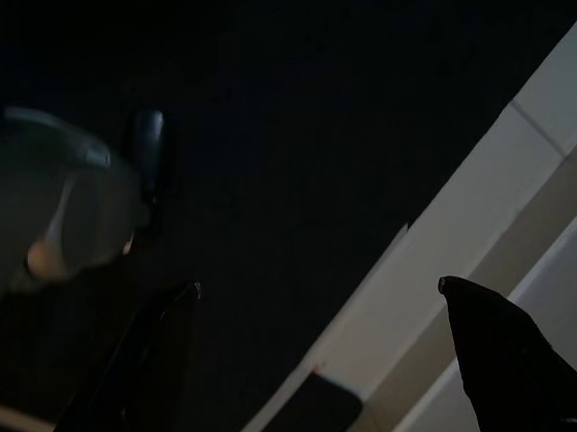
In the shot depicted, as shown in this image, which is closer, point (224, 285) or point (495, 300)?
point (495, 300)

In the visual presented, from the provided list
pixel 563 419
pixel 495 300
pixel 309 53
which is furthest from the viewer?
pixel 309 53

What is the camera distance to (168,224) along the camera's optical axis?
0.55m

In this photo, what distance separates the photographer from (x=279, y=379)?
2.037 feet

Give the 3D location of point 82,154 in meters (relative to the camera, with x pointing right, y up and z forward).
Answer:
(-0.133, 0.040, 0.267)

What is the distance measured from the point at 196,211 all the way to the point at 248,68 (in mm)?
197

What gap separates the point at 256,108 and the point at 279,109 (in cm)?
3.0

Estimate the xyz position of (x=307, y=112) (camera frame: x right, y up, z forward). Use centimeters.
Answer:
(2.4, 13.7, 55.5)

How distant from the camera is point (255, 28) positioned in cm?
52.8

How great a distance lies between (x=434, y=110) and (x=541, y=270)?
25.5cm

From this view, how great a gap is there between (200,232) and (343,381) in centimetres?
31.9

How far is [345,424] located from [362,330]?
16.4 centimetres

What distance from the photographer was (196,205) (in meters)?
0.55

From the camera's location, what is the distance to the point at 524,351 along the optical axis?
0.249ft

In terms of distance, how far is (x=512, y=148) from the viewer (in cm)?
61.4

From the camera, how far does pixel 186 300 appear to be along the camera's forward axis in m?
0.10

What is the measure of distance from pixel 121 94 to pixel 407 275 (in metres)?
0.46

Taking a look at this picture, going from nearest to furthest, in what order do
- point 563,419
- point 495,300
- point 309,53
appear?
point 563,419 < point 495,300 < point 309,53

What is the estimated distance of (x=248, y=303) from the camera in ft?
1.94

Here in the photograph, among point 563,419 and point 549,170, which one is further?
point 549,170

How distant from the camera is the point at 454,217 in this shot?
615 mm

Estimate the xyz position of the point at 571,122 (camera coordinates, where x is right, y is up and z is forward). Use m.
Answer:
(0.422, 0.140, 0.628)
